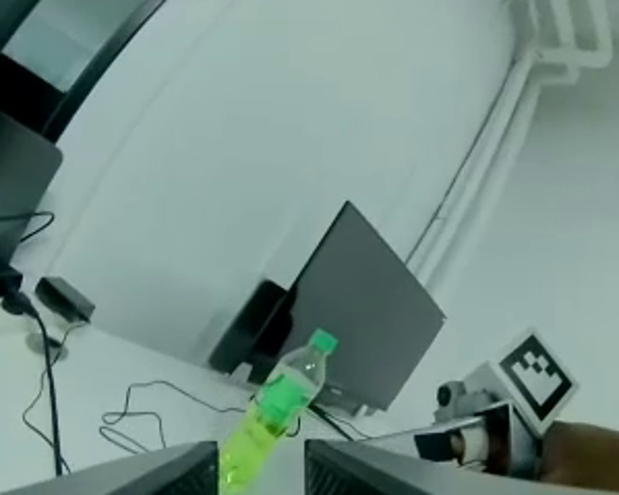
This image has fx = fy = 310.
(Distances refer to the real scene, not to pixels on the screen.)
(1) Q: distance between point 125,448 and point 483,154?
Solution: about 149.3 cm
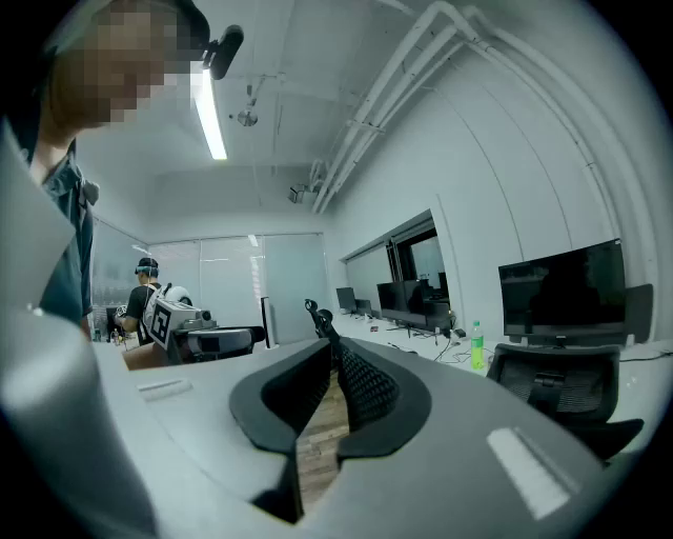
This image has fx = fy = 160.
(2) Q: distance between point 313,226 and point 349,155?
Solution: about 159.2 cm
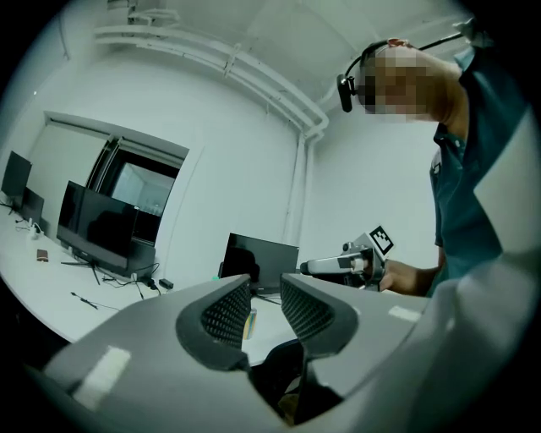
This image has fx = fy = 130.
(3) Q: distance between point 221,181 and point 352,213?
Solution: about 123.2 cm
